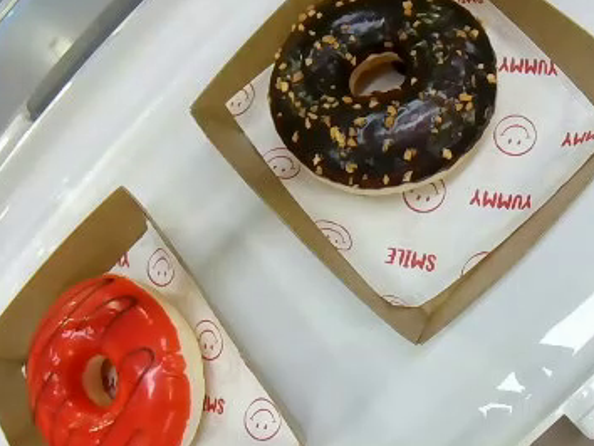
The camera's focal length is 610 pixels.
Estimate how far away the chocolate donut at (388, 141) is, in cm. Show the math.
Physical span ≈ 8.9 cm
Opposite edges: (271, 101), (494, 73)
Span in the image = √((494 − 271)² + (101 − 73)²) = 225 px
Distance = focal length × physical span ÷ span in the image = 610 × 8.9 ÷ 225 = 24.1 cm
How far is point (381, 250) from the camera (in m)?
0.25
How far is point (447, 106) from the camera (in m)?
0.22
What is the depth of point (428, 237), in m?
0.25
